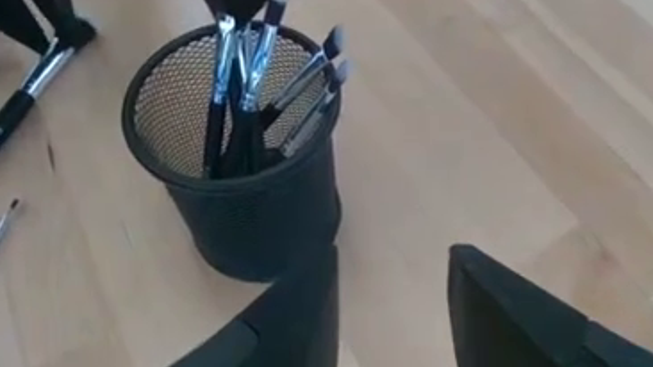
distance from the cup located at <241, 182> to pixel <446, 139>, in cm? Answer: 16.8cm
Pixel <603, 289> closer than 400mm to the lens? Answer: yes
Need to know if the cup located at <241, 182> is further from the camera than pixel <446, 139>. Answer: no
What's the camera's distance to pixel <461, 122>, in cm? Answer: 35.8cm
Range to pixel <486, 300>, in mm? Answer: 85mm
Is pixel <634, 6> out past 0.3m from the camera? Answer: yes
